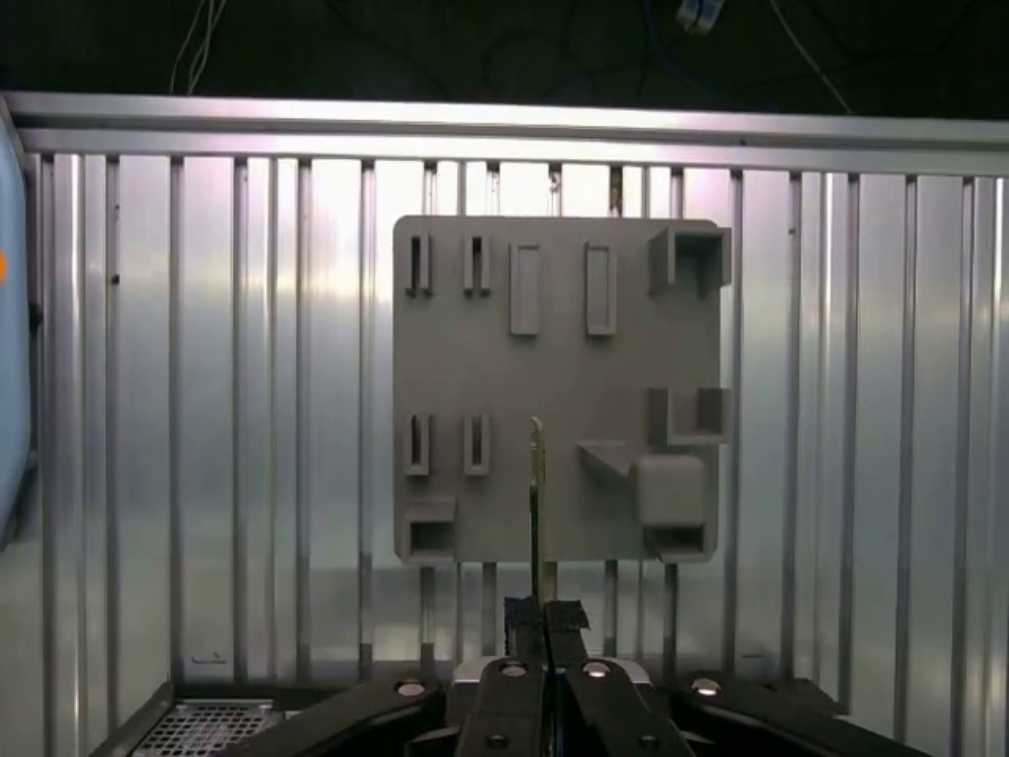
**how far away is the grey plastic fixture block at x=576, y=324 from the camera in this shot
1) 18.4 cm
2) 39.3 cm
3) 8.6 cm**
2)

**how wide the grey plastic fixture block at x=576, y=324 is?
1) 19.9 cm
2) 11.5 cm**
1)

